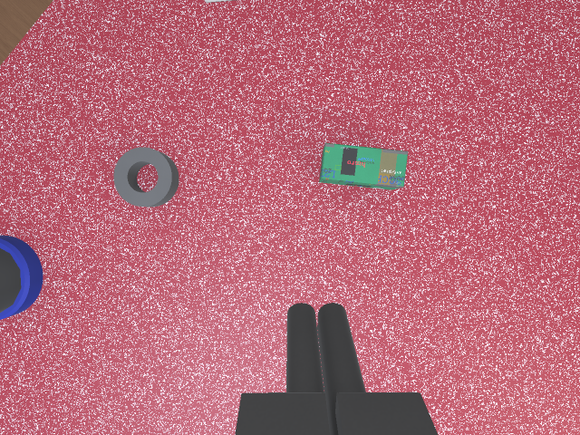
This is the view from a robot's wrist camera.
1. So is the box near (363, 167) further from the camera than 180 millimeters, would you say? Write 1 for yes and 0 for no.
1
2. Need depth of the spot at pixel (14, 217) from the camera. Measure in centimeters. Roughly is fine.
36 centimeters from the camera.
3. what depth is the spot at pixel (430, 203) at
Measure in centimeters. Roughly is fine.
Approximately 34 centimeters.
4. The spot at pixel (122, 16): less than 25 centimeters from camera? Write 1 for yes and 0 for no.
0
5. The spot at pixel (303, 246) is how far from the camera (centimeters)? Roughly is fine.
The spot at pixel (303, 246) sits about 34 centimeters away.
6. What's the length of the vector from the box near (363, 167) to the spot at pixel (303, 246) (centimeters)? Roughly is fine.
Close to 10 centimeters.
